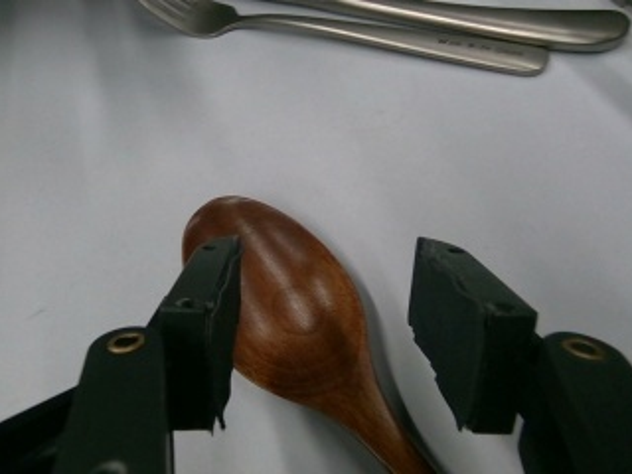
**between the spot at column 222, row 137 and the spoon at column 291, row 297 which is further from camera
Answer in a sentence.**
Given the spot at column 222, row 137 and the spoon at column 291, row 297, the farther one from the lens is the spot at column 222, row 137.

